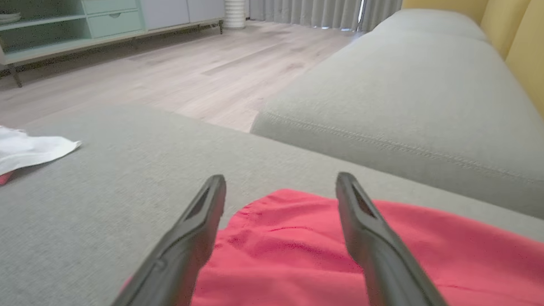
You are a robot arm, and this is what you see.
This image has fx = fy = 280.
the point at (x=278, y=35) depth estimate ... 3.02 m
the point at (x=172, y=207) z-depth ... 0.25 m
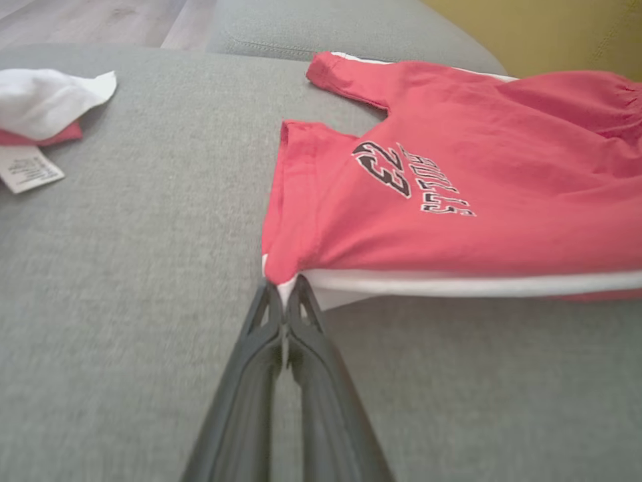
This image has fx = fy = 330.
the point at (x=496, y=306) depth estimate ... 0.16 m
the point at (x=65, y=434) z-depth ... 0.09 m
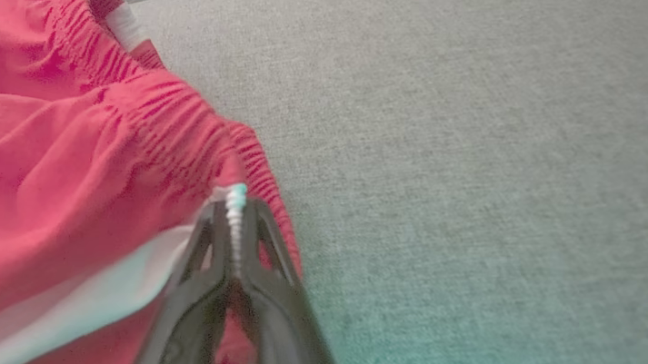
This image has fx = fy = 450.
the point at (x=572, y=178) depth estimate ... 0.16 m
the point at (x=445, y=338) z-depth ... 0.12 m
